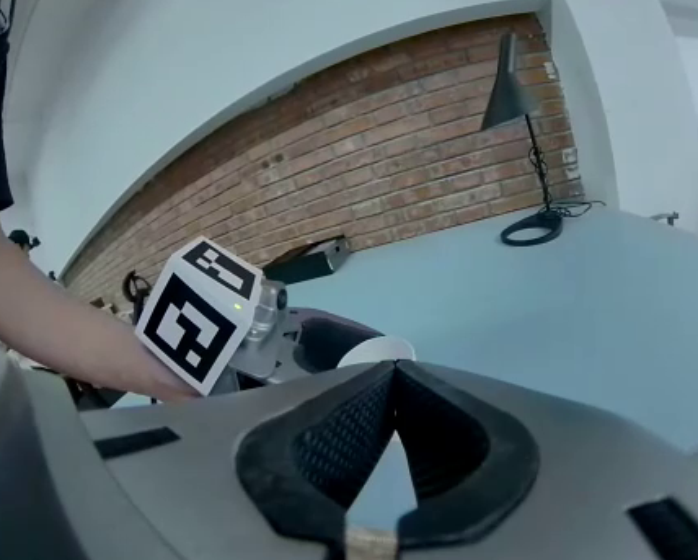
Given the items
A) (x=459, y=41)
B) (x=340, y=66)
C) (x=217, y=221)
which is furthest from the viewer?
(x=217, y=221)

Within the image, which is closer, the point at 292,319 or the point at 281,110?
the point at 292,319

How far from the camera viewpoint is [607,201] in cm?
47.3

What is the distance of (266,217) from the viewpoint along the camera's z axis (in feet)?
3.367

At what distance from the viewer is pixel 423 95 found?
645 millimetres

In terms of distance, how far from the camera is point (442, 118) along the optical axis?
65.8cm

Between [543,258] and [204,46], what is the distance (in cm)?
132.5

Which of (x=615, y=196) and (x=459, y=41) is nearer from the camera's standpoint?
(x=615, y=196)

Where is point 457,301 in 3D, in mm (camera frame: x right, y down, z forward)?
(185, 41, 399)

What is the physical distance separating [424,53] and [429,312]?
0.824m

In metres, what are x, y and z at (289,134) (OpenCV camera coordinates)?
(-0.246, -0.542, 0.847)

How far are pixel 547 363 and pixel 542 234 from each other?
40.7 centimetres

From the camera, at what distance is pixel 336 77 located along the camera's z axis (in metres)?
0.703

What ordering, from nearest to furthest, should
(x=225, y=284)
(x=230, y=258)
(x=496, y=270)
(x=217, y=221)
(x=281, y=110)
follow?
1. (x=225, y=284)
2. (x=230, y=258)
3. (x=496, y=270)
4. (x=281, y=110)
5. (x=217, y=221)

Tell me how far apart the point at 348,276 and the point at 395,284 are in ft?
0.659

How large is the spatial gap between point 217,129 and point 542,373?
1.307 meters

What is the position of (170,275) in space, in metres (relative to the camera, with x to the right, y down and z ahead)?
(-0.113, 0.000, 0.144)

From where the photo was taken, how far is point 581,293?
263mm

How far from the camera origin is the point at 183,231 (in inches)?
48.51

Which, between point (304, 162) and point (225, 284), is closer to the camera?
point (225, 284)

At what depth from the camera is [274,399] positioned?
7.6 cm

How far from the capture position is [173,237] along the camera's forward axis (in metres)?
1.281

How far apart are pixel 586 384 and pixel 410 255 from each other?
55.9 cm
